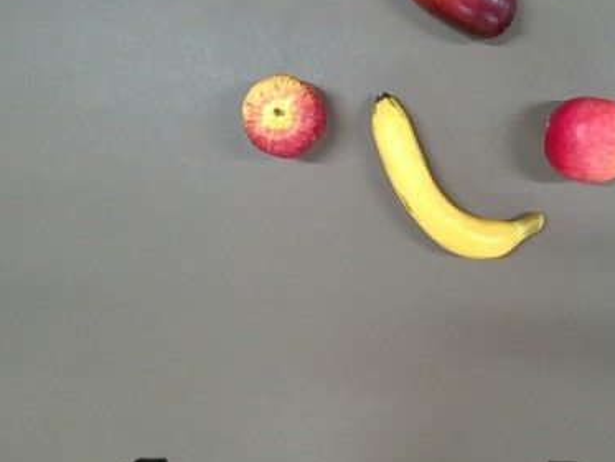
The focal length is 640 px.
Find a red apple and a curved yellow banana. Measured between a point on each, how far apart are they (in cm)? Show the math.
Red apple: pixel (284, 113), depth ≈ 54.4 cm
Curved yellow banana: pixel (467, 236), depth ≈ 58.5 cm
Difference in the image plane ≈ 19.1 cm
Depth difference = 58.5 - 54.4 = 4.1 cm
Straight-line distance = √(difference in the image plane² + depth difference²) = √(19.1² + 4.1²) = 19.5 cm
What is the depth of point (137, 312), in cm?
64.6
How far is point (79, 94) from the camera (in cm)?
60.6
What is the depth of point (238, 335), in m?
0.647
